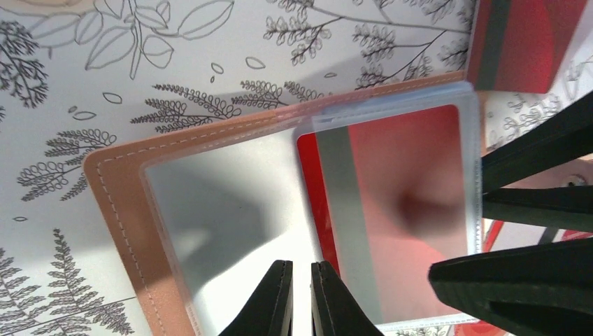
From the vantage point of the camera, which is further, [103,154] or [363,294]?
[363,294]

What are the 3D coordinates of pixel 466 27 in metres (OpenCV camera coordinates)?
(0.073, -0.060, 0.129)

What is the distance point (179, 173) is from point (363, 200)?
0.211ft

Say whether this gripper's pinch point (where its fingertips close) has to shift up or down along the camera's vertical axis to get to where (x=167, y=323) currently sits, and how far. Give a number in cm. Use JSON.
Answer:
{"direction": "down", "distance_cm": 2.5}

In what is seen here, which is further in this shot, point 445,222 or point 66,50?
point 445,222

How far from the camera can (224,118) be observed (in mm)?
108

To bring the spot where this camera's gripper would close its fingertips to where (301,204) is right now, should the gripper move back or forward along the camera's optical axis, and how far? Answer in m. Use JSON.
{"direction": "forward", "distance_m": 0.018}

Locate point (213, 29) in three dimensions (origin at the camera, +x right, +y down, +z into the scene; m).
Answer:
(-0.028, -0.046, 0.100)

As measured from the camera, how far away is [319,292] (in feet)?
0.237

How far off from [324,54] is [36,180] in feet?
0.346

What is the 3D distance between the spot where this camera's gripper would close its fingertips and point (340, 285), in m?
0.025

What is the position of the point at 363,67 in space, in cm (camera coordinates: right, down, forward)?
(2.6, -3.9, 11.9)

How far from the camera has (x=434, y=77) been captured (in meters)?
0.130

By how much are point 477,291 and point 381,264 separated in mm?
37

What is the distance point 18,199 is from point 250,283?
0.082 meters

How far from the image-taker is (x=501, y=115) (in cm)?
14.8

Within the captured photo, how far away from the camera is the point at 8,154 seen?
0.091m

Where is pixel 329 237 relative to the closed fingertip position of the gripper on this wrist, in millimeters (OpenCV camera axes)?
(10, -8, 19)

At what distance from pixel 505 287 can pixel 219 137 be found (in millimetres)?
94

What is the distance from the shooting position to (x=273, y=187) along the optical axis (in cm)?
11.0

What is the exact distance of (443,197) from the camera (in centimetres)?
10.7

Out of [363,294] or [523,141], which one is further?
[363,294]

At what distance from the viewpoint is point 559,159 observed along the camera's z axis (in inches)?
3.61

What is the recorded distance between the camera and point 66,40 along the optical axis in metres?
0.089

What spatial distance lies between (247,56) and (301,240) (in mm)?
70
